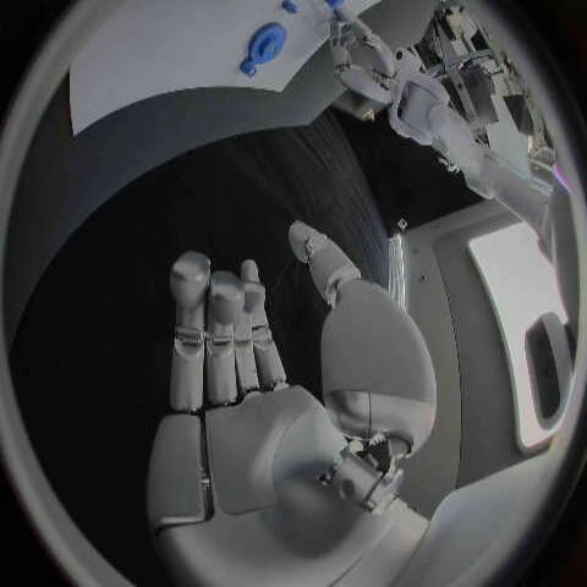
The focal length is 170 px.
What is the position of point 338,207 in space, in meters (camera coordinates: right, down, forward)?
(0.484, -0.663, 1.470)

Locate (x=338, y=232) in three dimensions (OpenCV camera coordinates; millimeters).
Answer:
(441, -424, 1378)

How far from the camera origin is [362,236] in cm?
191.8

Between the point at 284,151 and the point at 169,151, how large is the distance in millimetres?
984

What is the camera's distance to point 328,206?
1.310 meters

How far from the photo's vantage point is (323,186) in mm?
1299

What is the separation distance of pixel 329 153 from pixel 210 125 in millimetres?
1752

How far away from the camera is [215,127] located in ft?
0.802

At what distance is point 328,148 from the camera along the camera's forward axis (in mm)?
1556

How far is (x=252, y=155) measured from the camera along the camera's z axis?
75.3 cm

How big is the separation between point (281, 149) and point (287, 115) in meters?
0.624

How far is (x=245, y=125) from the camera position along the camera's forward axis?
12.36 inches

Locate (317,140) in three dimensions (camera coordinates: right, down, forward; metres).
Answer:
(0.299, -1.242, 1.389)

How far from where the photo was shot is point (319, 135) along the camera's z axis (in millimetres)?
1461

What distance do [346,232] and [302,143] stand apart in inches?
31.01

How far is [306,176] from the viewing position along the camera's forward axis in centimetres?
111.8
